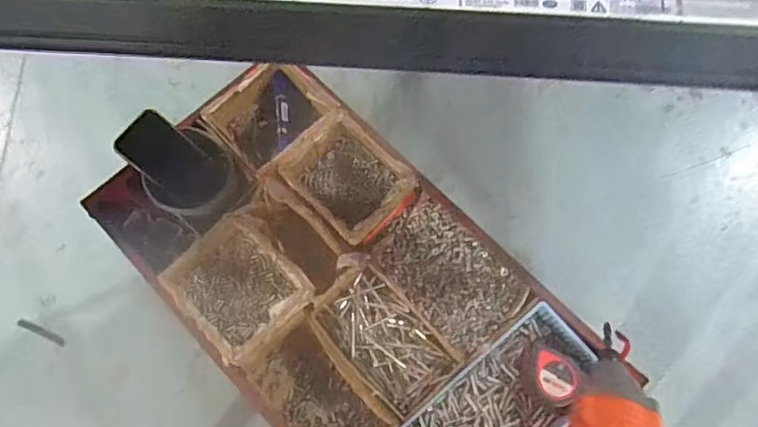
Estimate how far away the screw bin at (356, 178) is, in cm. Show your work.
Edges: (308, 129), (398, 217)
True span ≈ 17.2 cm
Apparent span = sqrt((398 - 308)^2 + (217 - 129)^2) = 126 px
Focal length ≈ 560 px
Distance = focal length * true span / apparent span = 560 * 17.2 / 126 = 76.4 cm
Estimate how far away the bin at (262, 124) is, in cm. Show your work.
Edges: (227, 144), (311, 73)
True span ≈ 15.6 cm
Apparent span = sqrt((311 - 227)^2 + (144 - 73)^2) = 110 px
Distance = focal length * true span / apparent span = 560 * 15.6 / 110 = 79.4 cm
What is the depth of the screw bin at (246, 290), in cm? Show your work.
Edges: (197, 240), (281, 339)
True span ≈ 16.7 cm
Apparent span = sqrt((281 - 197)^2 + (339 - 240)^2) = 130 px
Distance = focal length * true span / apparent span = 560 * 16.7 / 130 = 71.9 cm
